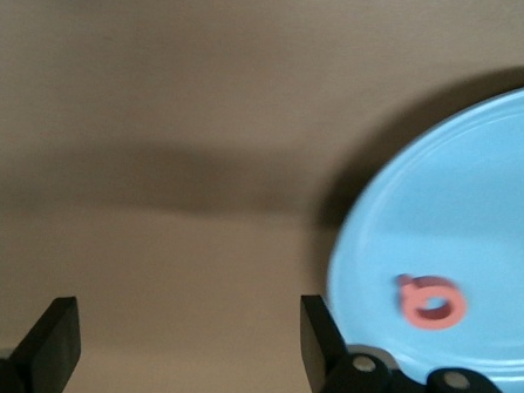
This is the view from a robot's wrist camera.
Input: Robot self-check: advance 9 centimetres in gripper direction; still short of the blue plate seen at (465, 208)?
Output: no
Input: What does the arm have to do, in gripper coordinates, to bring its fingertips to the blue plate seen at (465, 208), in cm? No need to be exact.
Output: right 13 centimetres; up 2 centimetres; forward 6 centimetres
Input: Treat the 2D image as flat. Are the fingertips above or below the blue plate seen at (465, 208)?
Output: below
